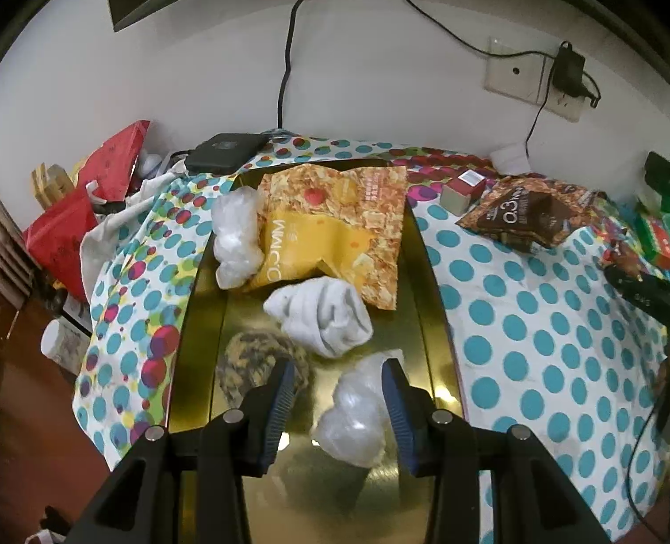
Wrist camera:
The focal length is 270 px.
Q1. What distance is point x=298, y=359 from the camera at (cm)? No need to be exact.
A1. 14 cm

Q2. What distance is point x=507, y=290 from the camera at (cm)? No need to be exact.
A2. 21 cm

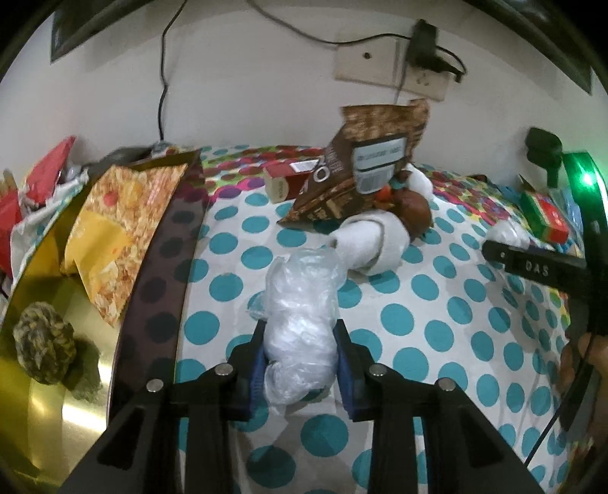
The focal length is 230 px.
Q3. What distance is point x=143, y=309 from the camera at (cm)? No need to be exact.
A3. 9 cm

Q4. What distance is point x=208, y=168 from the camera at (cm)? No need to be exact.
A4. 28 cm

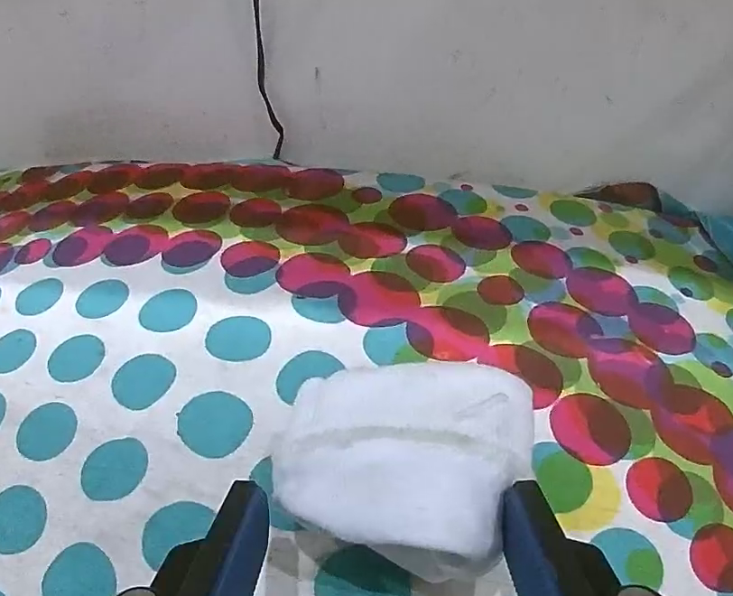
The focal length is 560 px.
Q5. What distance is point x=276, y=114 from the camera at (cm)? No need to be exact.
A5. 28 cm

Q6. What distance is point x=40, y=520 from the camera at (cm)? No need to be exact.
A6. 14 cm

